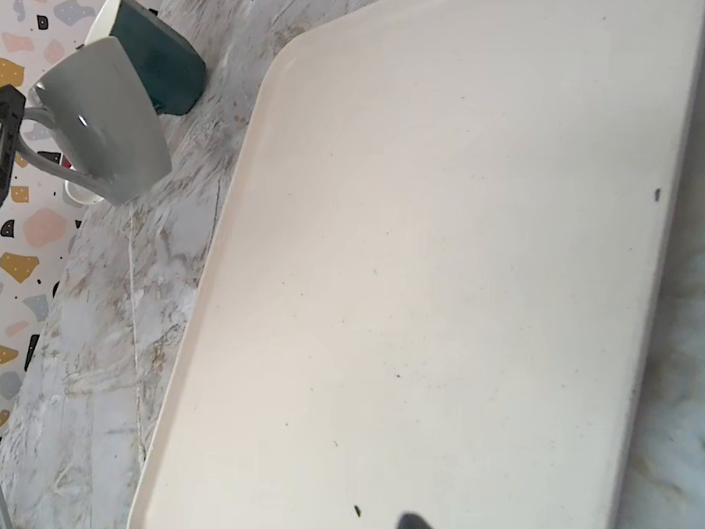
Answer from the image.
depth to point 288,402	307 mm
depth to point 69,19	660 mm
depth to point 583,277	233 mm
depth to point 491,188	268 mm
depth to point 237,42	491 mm
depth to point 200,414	354 mm
